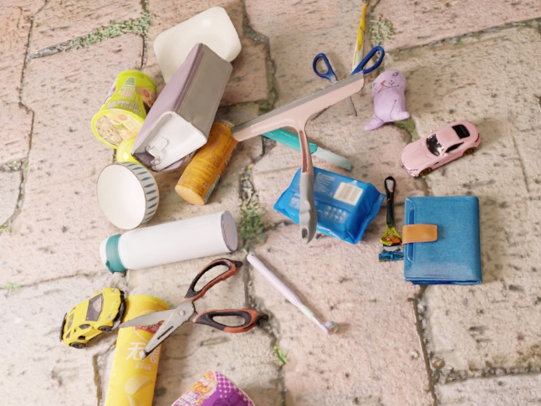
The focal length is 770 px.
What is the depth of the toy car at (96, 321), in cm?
120.1
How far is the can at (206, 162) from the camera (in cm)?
130.0
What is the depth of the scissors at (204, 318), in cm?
114.2
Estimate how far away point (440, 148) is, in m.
1.145
